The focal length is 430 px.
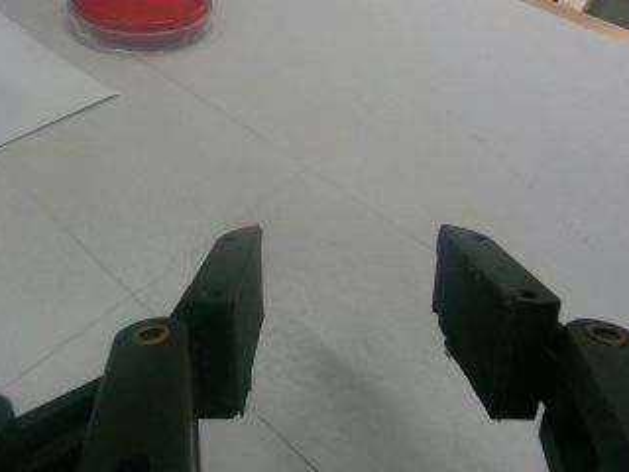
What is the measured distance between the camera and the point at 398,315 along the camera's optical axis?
0.151 m

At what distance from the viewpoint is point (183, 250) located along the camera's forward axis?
156 millimetres

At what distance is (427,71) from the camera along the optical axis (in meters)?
0.262

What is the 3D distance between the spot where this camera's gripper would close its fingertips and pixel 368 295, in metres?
0.046

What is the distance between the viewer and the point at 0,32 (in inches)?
9.00

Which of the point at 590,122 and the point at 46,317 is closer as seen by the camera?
the point at 46,317

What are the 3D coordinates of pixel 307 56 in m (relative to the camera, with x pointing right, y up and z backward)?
(-0.004, 0.108, -0.256)

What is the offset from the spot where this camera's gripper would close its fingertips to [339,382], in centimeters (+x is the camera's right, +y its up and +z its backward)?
(0.0, -3.9, -2.1)

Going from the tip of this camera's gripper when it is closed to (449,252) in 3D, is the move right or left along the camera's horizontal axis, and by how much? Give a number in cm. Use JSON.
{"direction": "right", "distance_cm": 2.1}

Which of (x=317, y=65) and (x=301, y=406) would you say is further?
(x=317, y=65)

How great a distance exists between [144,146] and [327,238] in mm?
92

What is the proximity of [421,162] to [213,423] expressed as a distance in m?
0.147

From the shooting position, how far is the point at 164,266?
151 mm

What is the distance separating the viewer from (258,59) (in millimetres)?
246

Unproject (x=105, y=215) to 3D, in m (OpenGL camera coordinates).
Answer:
(-0.080, 0.008, -0.162)

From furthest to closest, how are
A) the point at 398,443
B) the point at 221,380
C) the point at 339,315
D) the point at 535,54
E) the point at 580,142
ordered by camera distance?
the point at 535,54
the point at 580,142
the point at 339,315
the point at 398,443
the point at 221,380

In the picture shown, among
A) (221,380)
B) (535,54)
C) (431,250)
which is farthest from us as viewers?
(535,54)

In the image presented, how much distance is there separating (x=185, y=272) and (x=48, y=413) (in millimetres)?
92

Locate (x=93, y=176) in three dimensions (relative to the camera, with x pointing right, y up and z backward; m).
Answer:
(-0.090, 0.025, -0.173)

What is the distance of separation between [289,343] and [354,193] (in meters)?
0.076

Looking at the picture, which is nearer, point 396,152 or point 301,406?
point 301,406

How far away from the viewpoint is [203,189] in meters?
0.177

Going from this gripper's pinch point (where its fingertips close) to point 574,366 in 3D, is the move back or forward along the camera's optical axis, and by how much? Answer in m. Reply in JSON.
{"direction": "back", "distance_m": 0.049}

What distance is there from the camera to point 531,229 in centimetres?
18.8

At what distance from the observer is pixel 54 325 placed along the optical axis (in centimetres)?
13.3

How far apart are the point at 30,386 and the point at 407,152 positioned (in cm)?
17.7

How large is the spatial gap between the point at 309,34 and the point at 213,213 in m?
0.162
